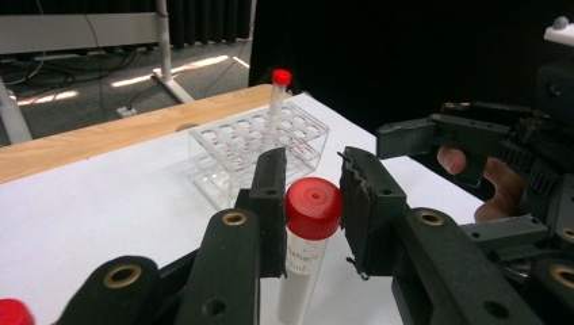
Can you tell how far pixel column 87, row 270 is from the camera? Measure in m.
0.259 metres
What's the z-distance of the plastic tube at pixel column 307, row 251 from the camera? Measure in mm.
102 millimetres
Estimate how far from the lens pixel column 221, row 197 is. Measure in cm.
34.9 centimetres
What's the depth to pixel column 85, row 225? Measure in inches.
11.5 inches
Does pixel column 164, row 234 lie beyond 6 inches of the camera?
Yes
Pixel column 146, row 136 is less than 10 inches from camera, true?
No
